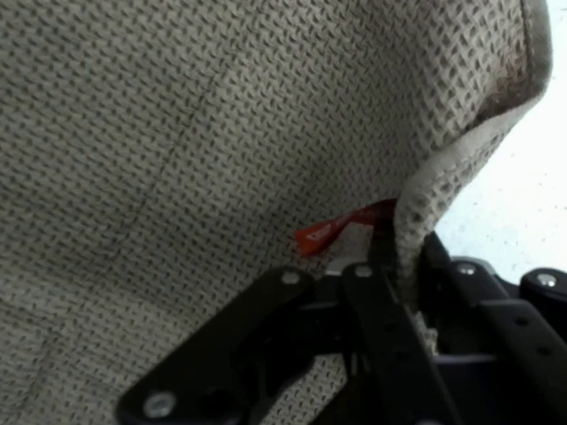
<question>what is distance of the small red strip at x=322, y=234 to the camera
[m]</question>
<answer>About 0.18 metres</answer>
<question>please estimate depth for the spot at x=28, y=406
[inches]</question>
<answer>About 8 inches</answer>
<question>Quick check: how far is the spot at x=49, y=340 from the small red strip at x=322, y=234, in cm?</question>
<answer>About 12 centimetres</answer>
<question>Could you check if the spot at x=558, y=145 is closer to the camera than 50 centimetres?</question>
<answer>Yes</answer>
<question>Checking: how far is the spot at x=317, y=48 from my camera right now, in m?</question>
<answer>About 0.18 metres</answer>
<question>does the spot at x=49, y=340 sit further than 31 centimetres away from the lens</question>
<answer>No</answer>
